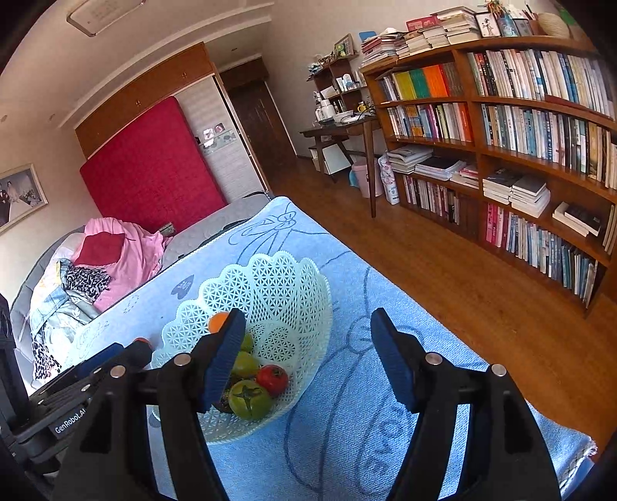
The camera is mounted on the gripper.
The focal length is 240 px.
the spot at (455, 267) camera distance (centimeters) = 108.6
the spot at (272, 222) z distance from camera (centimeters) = 49.6
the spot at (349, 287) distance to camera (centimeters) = 27.2
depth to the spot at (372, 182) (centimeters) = 168.1
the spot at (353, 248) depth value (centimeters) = 159.1
